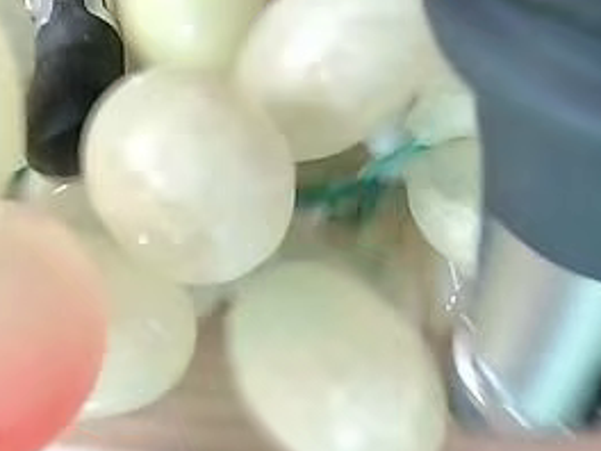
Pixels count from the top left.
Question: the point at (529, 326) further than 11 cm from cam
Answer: no

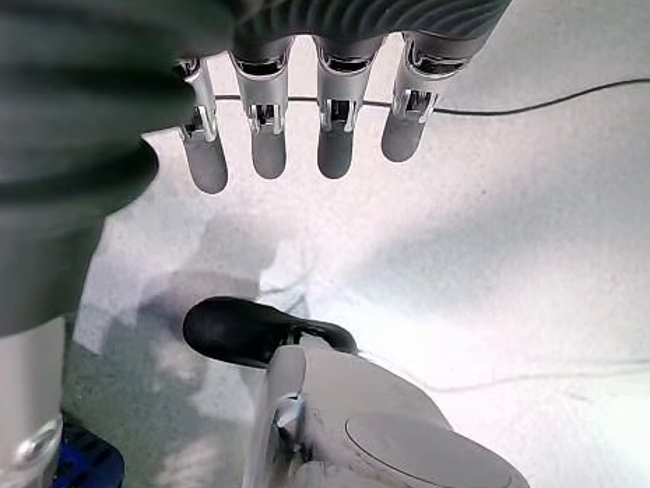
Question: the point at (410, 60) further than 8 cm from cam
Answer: yes

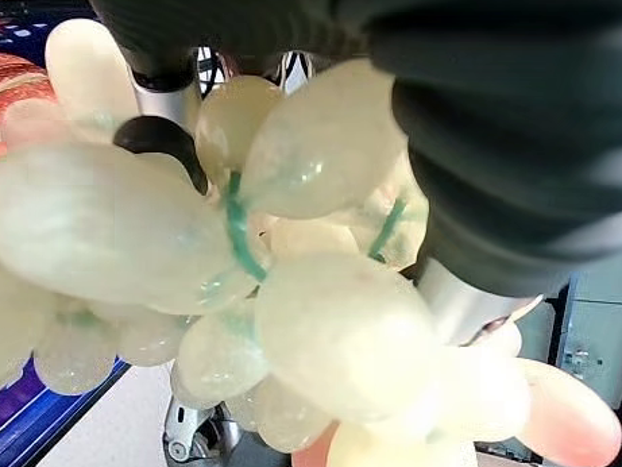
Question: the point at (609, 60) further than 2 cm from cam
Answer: yes

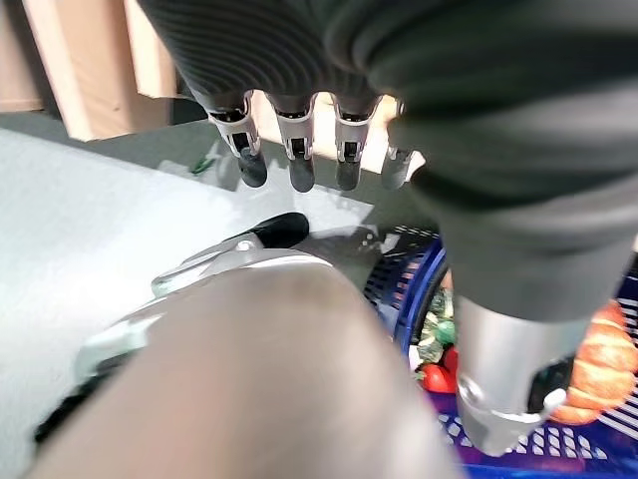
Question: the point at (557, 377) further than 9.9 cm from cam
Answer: no

